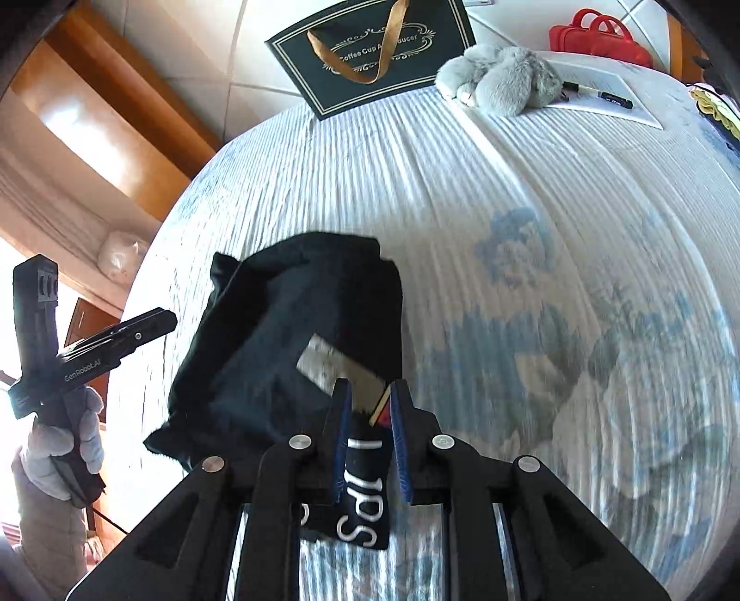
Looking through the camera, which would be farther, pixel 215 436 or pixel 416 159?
pixel 416 159

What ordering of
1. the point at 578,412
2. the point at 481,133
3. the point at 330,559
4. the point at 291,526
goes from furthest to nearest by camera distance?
1. the point at 481,133
2. the point at 330,559
3. the point at 578,412
4. the point at 291,526

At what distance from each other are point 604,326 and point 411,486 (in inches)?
6.36

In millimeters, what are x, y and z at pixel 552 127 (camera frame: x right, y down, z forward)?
(198, -201, 209)

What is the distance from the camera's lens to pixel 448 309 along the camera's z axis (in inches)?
7.36

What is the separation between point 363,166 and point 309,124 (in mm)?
213

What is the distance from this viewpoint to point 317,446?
77 mm

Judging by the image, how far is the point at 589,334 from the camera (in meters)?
0.140

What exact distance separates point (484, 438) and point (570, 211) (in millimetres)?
181

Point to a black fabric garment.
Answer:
(286, 333)

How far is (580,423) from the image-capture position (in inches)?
4.86

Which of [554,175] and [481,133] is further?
[481,133]

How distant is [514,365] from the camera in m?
0.155

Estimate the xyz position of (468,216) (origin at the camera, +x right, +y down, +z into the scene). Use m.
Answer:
(0.080, -0.078, 0.209)

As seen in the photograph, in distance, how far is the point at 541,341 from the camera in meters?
0.153

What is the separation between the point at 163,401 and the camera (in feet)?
0.934

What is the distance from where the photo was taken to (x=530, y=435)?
135 millimetres

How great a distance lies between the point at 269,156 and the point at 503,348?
1.478ft
